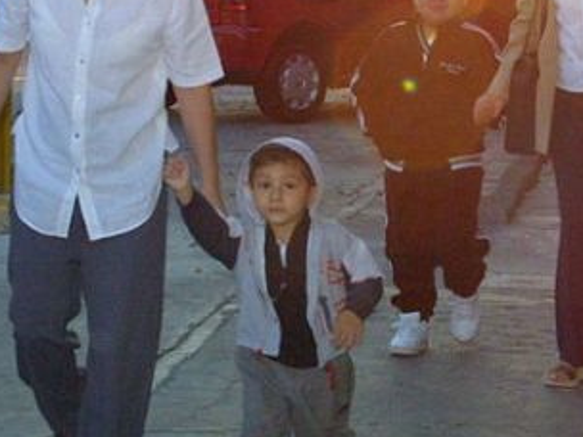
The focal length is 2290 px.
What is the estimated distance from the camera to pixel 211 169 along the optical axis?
5773 millimetres

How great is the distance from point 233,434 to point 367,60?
1772mm

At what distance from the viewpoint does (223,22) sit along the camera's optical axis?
649 inches

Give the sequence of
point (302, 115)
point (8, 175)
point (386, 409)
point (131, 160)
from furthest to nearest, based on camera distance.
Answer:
point (302, 115) > point (8, 175) > point (386, 409) > point (131, 160)

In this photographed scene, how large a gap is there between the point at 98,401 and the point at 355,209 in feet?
21.9

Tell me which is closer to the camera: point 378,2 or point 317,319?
point 317,319

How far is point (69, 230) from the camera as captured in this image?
5.70m

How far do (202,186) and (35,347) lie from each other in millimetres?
598

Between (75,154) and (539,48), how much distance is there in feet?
8.31

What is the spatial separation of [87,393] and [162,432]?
1.27 metres

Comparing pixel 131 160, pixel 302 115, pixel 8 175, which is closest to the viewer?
pixel 131 160

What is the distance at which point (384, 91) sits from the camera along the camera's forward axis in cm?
815

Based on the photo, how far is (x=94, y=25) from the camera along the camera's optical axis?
5.63 metres

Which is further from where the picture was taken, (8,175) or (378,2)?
(378,2)

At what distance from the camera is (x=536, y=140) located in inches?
308

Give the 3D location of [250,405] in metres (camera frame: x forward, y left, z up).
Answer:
(5.80, 0.10, -0.47)

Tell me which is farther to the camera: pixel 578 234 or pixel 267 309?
pixel 578 234

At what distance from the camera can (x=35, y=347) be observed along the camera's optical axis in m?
5.87

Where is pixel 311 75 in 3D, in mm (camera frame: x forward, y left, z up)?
(17155, -151, 1071)

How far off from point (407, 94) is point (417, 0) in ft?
1.11

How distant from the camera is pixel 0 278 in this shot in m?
9.67

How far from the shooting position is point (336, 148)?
15.6 meters

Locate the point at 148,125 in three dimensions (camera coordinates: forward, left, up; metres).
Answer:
(5.70, 0.36, 0.23)
